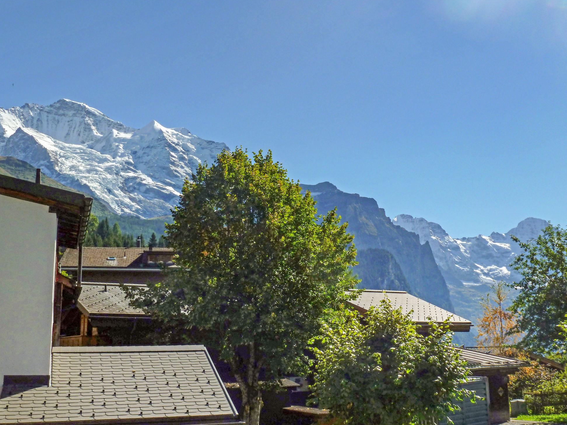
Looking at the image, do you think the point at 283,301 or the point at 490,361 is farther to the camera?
the point at 490,361

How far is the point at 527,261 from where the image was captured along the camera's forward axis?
3445 centimetres

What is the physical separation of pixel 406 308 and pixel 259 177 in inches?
579

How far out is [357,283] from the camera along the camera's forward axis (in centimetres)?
2447

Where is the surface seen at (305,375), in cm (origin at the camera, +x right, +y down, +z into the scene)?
(91, 691, 2211)

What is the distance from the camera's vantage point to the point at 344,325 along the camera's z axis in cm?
1649

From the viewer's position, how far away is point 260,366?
71.6ft

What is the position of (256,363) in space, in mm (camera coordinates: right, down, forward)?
(-1211, 6689, 23164)

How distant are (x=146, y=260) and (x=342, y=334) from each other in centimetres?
4565

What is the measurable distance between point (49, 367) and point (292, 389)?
16.2 meters

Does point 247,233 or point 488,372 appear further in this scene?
point 488,372

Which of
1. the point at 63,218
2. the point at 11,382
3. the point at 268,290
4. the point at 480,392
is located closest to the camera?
the point at 11,382

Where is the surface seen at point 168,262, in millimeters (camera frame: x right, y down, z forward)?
(-13011, 5638, 59298)

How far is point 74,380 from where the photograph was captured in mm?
12392

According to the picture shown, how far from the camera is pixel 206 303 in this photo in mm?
20721

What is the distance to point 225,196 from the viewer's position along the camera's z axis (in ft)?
72.4

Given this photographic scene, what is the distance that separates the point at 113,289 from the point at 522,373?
106 ft

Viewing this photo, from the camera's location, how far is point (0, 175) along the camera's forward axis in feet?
40.9

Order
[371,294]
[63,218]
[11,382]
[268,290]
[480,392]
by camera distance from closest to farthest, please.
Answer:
[11,382], [63,218], [268,290], [480,392], [371,294]

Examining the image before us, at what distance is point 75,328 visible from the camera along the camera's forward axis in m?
24.6

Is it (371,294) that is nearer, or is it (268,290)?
(268,290)

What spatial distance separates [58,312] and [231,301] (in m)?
6.59

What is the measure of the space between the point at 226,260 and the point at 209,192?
3.05m
